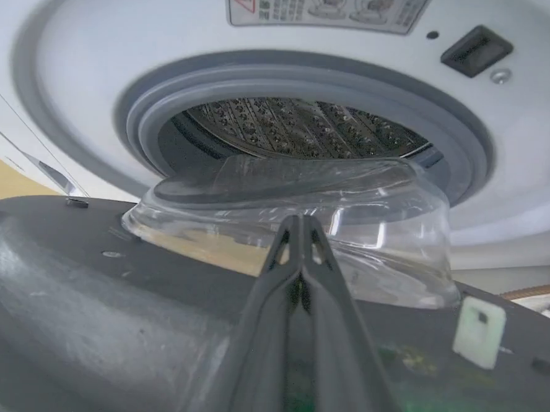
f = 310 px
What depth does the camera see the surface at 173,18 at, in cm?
about 14.4 cm

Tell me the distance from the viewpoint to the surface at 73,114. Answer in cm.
about 24.8 cm

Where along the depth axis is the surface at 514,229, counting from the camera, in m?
about 0.309 m

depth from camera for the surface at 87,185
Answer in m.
about 0.388 m

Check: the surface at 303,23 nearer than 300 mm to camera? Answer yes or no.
yes

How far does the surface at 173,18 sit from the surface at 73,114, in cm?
about 15.3 cm

